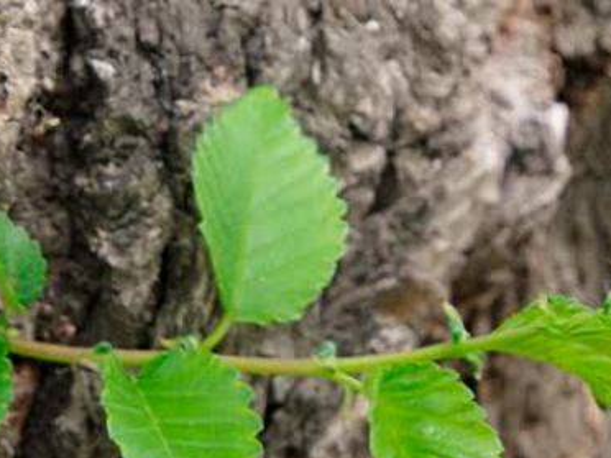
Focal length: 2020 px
1. Estimate the distance between the camera and the cluster of leaves @ (270,284). (Unit: m)
0.354 metres
2. Point (232,41): more than 0.2 metres from the lens or not? Answer yes or no.
yes
3. Which lies at the greater depth: the leaf stalk @ (230,360) or point (404,232)?
point (404,232)
4. Are the camera and the green leaf @ (266,210) less than 0.15 metres apart? Answer yes or no.
no
5. what depth is point (148,314) at
(Unit: m)
0.376 metres
